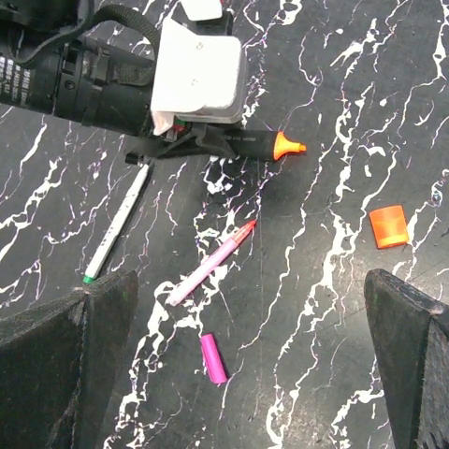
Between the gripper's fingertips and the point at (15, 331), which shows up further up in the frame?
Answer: The gripper's fingertips.
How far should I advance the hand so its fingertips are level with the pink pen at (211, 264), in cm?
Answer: 12.7cm.
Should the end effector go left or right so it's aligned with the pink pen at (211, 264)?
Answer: Left.
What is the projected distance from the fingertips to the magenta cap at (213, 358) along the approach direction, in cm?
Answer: 5.4cm.
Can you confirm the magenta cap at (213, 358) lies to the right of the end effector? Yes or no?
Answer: No.
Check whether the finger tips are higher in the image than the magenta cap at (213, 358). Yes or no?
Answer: Yes.
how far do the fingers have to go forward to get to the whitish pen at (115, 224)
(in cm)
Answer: 17.6cm.
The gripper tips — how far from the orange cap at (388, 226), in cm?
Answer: 21.1cm.
